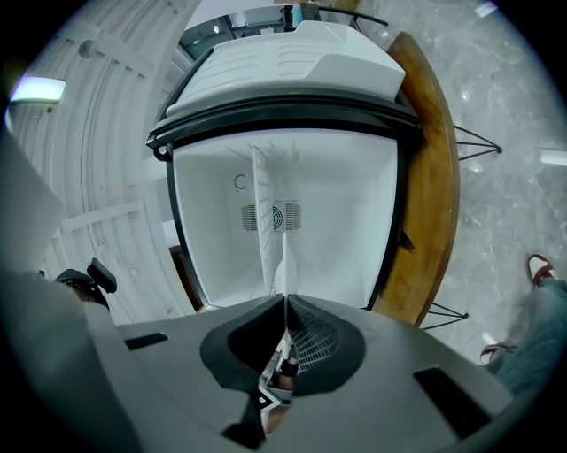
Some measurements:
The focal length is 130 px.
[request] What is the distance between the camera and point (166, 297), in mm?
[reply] 1789 mm from the camera.
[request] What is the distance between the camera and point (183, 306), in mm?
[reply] 2060 mm from the camera.
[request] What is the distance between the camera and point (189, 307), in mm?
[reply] 2198 mm from the camera.
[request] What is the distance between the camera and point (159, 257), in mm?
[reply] 1698 mm from the camera.
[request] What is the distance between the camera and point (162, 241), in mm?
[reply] 1770 mm from the camera.
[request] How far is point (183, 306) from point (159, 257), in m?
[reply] My estimate is 1.120 m.
